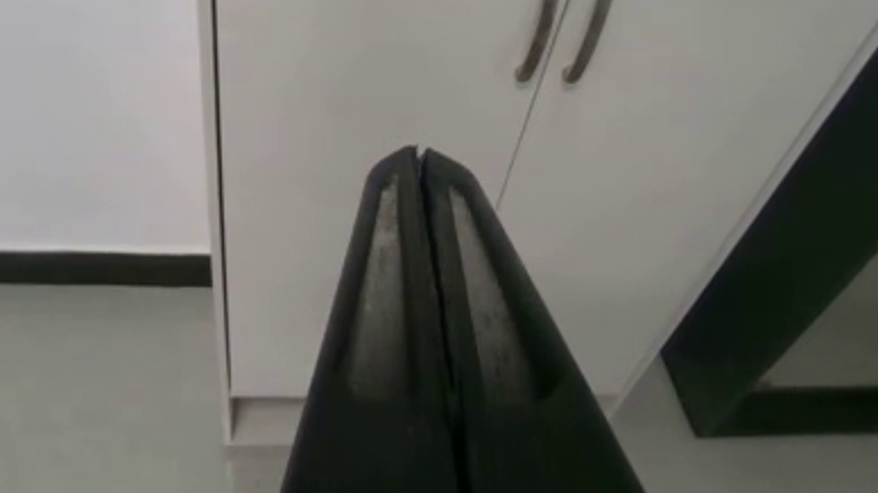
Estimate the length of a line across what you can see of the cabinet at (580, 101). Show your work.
Physical size ≈ 57.0 cm
Edge pixels: (206, 118), (837, 91)
Size in pixels = √((837 - 206)² + (118 - 91)²) = 632 px
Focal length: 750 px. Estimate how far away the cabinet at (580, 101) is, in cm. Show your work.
Distance = focal length · physical size / size in pixels = 750 · 57.0 / 632 = 67.6 cm
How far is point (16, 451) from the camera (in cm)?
106.9
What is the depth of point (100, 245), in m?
1.214
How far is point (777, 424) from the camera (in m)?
1.198
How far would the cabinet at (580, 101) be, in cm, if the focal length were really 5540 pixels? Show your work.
Distance = focal length · physical size / size in pixels = 5540 · 57.0 / 632 = 499.7 cm
